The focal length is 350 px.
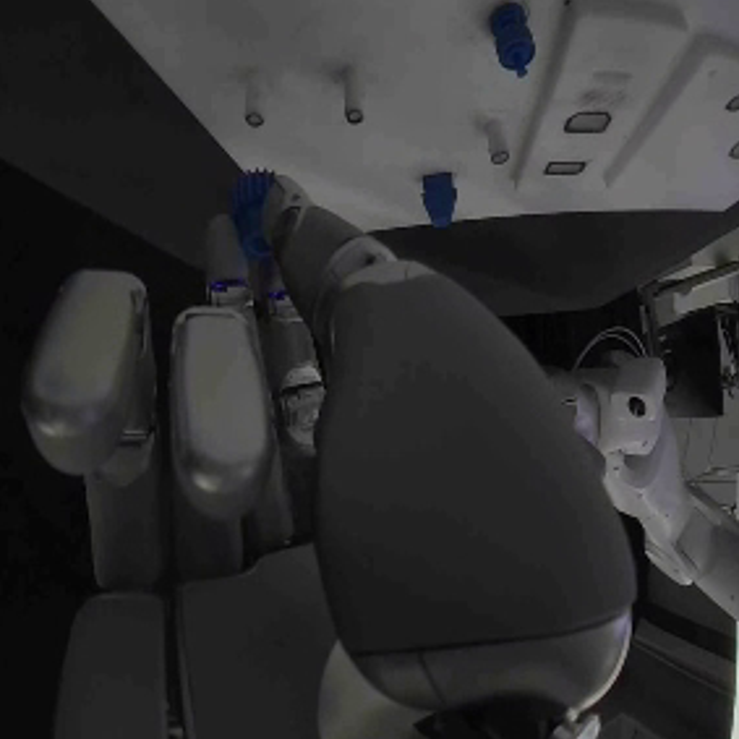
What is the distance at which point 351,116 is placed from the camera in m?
0.125

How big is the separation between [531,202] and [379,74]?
0.500ft

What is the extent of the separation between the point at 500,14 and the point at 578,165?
105mm

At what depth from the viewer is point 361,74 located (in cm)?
12.5

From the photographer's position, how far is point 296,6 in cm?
9.2

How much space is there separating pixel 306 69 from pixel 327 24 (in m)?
0.022

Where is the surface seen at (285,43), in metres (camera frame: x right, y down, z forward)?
(-0.031, -0.097, 0.106)

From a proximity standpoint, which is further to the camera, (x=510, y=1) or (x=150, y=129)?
(x=150, y=129)

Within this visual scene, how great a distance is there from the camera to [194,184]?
188 mm

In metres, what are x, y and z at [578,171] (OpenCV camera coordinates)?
(0.126, -0.092, 0.174)

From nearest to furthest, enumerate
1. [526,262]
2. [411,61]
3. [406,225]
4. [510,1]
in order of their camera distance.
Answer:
[510,1] → [411,61] → [406,225] → [526,262]

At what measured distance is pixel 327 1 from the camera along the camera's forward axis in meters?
0.091

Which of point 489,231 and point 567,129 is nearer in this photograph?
point 567,129

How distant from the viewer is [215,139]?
6.09 inches

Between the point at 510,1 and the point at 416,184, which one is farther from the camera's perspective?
the point at 416,184

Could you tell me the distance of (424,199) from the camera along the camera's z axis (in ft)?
0.660

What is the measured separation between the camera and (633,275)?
41.0 centimetres

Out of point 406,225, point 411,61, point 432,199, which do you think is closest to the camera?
point 411,61

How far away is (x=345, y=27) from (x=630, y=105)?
13.3 cm

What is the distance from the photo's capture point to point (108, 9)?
0.073m

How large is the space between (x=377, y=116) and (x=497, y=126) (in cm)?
6.2

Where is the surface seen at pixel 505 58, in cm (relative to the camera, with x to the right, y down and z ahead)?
(4.9, -8.6, 9.9)
